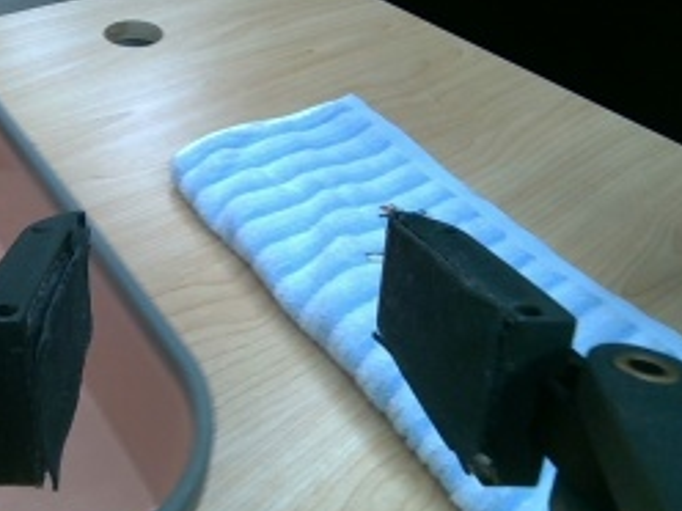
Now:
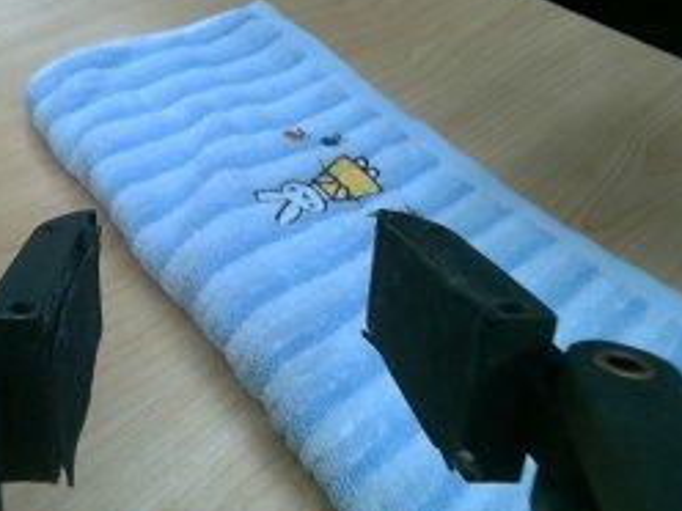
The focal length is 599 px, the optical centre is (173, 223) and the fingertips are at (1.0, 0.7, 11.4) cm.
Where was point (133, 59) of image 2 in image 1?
[256, 140]
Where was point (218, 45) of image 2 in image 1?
[320, 131]
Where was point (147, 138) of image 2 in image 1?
[277, 207]
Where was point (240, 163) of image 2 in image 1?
[353, 230]
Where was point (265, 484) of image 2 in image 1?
[389, 473]
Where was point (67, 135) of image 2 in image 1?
[212, 202]
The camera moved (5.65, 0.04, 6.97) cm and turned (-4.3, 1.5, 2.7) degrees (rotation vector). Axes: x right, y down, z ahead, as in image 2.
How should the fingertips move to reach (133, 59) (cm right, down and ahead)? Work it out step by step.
Match in image 1: (256, 140)
Lens distortion: small
Corrected for the turn = (256, 140) rotated by (4.3, -1.5, -2.7) degrees = (236, 90)
Parallax in x = 236 - 133 = 103 px
Pixels from centre = 236 - 173 = 63 px
Depth = (focal length * move right - pixels from centre * move ahead) / parallax = (599 * 5.65 - 63 * 6.97) / 103 = (3384.35 - 439.11) / 103 = 2945.24 / 103 = 28.6 cm
Right of the camera = (x - centre x) * depth / focal length = (133 - 173) * 28.6 / 599 = -1.9 cm
Down from the camera = (y - centre y) * depth / focal length = (59 - 223) * 28.6 / 599 = -7.8 cm
From the fingertips = (right, down, depth) - fingertips = (-1.9, -7.8, 28.6) - (1.0, 0.7, 11.4) = (-2.9, -8.5, 17.2) cm
If I closed now, would that point be between the fingertips? no
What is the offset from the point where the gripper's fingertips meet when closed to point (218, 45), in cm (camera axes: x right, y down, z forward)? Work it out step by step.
Match in image 1: (320, 131)
Lens distortion: small
Corrected for the turn = (320, 131) rotated by (4.3, -1.5, -2.7) degrees = (300, 79)
Parallax in x = 300 - 218 = 82 px
Pixels from centre = 300 - 173 = 127 px
Depth = (focal length * move right - pixels from centre * move ahead) / parallax = (599 * 5.65 - 127 * 6.97) / 82 = (3384.35 - 885.19) / 82 = 2499.16 / 82 = 30.5 cm
Right of the camera = (x - centre x) * depth / focal length = (218 - 173) * 30.5 / 599 = 2.3 cm
Down from the camera = (y - centre y) * depth / focal length = (45 - 223) * 30.5 / 599 = -9.1 cm
From the fingertips = (right, down, depth) - fingertips = (2.3, -9.1, 30.5) - (1.0, 0.7, 11.4) = (1.3, -9.8, 19.1) cm
If I closed now, would that point be between the fingertips? no
